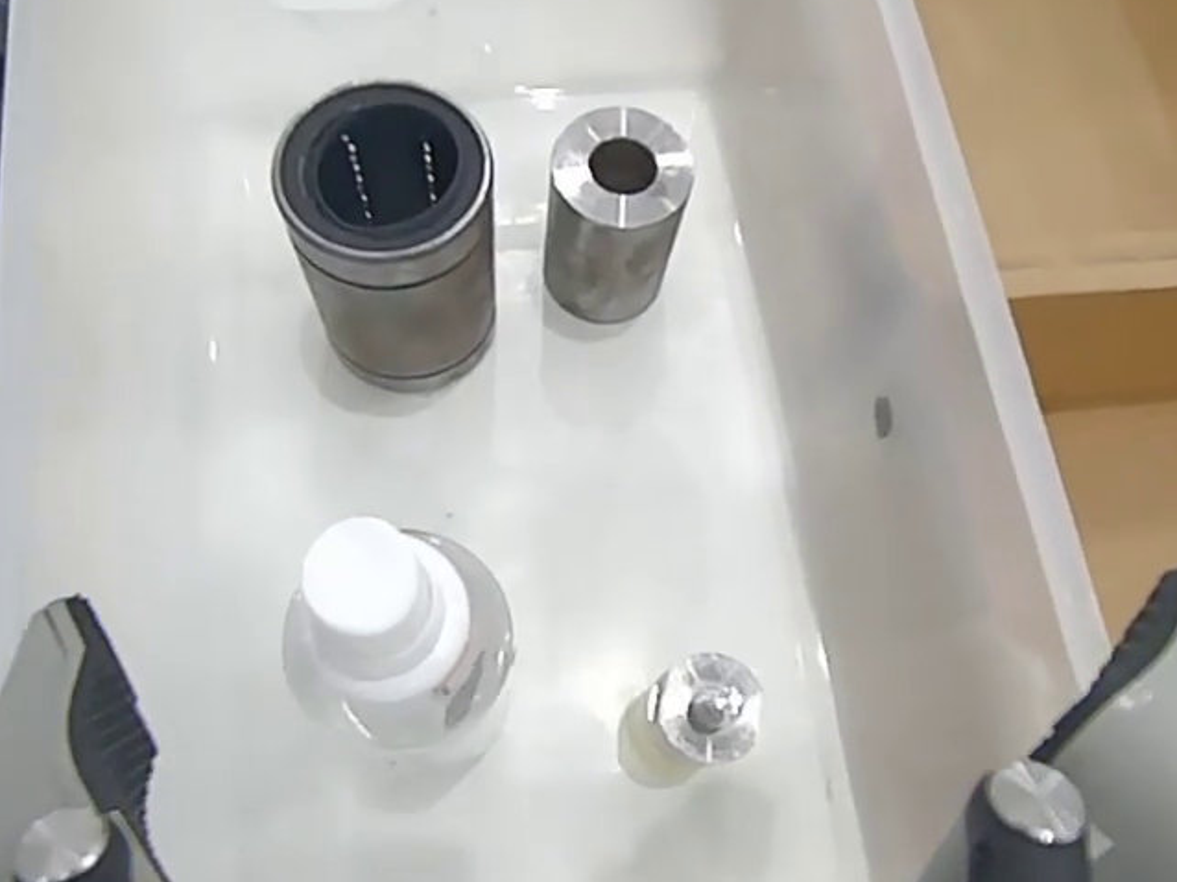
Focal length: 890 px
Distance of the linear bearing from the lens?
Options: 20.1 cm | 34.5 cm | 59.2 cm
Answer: 20.1 cm
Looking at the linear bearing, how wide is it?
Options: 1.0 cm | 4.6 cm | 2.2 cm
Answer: 4.6 cm
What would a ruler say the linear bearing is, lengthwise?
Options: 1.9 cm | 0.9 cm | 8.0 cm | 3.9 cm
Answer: 8.0 cm
